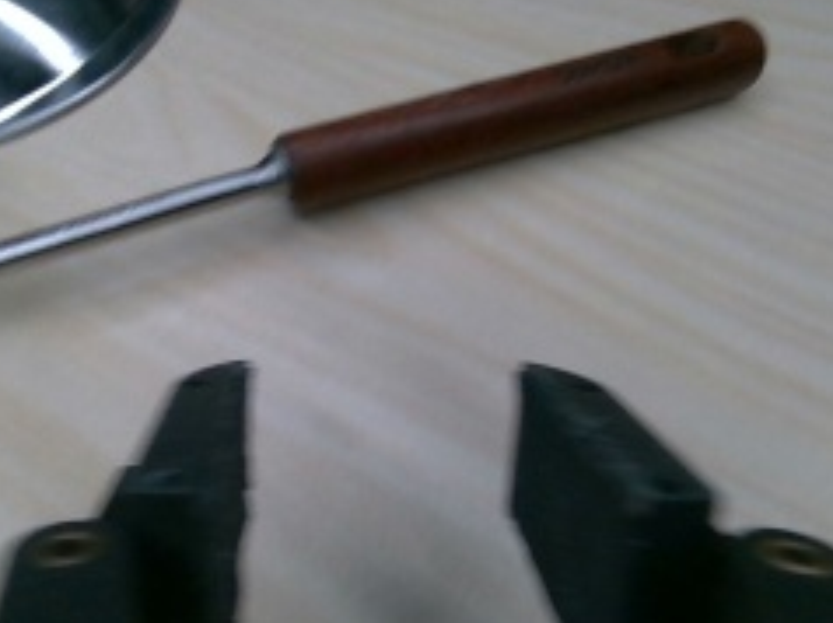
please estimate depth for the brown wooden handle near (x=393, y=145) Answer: 17 centimeters
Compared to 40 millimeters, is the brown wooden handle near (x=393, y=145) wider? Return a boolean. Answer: false
